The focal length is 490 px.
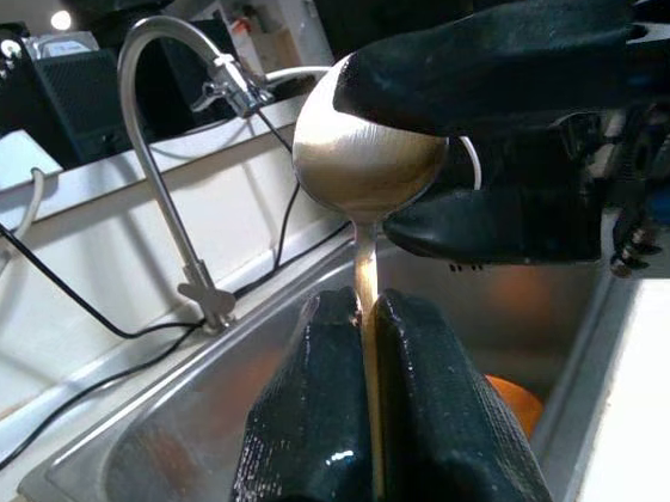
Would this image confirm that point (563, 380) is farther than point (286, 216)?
No

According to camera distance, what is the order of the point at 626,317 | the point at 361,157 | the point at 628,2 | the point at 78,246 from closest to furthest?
the point at 628,2 < the point at 361,157 < the point at 626,317 < the point at 78,246

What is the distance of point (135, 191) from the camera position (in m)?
0.596

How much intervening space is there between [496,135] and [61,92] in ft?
2.164

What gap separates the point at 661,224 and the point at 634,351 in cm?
22.8

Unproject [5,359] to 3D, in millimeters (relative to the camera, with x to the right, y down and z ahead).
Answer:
(-337, 111, 479)

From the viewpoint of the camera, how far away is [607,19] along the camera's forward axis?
8.5 centimetres

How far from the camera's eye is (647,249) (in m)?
0.127

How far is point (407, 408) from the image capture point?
6.3 centimetres

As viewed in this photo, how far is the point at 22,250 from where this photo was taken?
0.416 meters

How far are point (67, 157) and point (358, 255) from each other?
0.628m

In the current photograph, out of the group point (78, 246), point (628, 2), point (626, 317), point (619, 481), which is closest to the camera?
point (628, 2)

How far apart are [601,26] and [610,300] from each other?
0.322 m

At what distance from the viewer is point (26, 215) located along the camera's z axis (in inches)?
17.11

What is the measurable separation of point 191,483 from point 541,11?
51.4 centimetres

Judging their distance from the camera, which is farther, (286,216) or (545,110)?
(286,216)

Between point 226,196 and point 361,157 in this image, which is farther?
point 226,196

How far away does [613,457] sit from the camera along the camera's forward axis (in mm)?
238

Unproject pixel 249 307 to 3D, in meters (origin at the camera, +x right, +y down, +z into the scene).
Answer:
(-0.116, 0.077, 0.641)

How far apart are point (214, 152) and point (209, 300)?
8.79 inches

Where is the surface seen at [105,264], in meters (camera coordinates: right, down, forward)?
(-0.272, 0.017, 0.562)

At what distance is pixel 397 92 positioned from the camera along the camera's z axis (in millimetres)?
113

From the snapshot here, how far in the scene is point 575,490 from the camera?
22.6 centimetres
